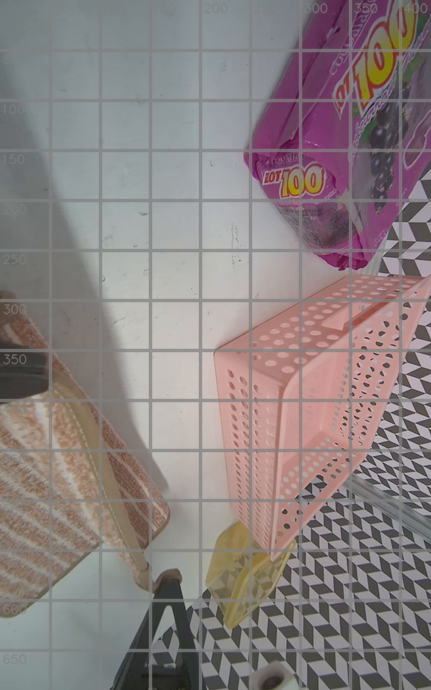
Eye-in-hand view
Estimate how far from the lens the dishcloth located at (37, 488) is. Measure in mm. Roughly 174 mm.
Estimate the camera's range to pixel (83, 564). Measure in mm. It's 256 mm away.
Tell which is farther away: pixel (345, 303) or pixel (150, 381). It would be pixel (345, 303).
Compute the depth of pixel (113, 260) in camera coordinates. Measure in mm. 163 mm from the camera.
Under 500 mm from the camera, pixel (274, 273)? yes
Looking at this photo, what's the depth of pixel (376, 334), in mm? That's 387 mm.
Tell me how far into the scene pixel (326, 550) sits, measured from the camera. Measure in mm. It's roughly 637 mm from the lens.
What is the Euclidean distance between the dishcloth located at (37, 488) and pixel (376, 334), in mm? Estimated: 399 mm.
